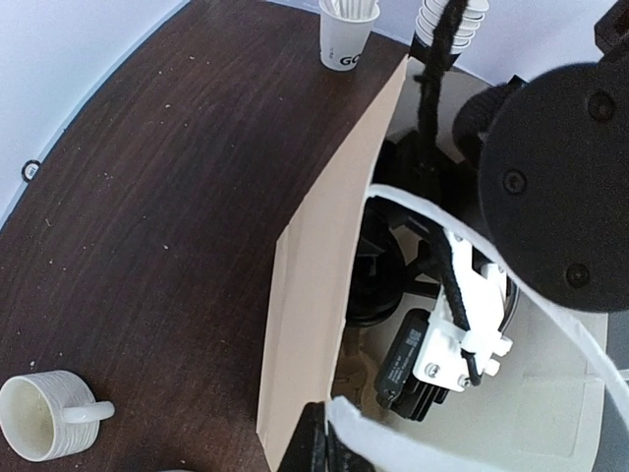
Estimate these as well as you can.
The distance between the lens and the point at (554, 24) is 39.9 centimetres.
The nearer to the camera, of the point at (64, 322) and the point at (133, 123), is the point at (64, 322).
Taking the point at (149, 353) as the reference, the point at (213, 155) is farther away by 8.5 centimetres.
The point at (173, 13) lies at a distance from the point at (133, 123) of about 30.7 centimetres.
